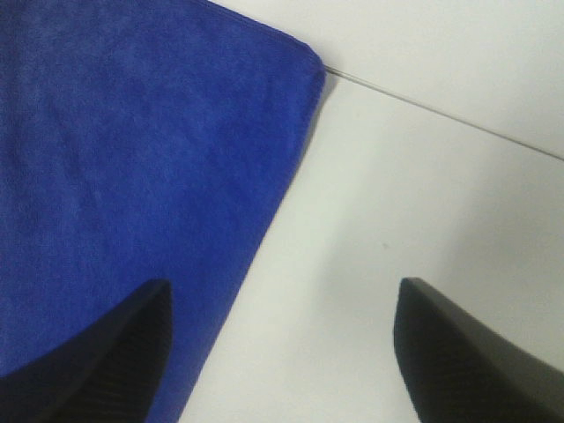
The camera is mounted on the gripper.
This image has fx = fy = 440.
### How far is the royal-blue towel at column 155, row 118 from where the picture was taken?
27.2 cm

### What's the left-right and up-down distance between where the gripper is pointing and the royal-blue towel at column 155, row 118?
Left: 7.4 cm and up: 2.0 cm

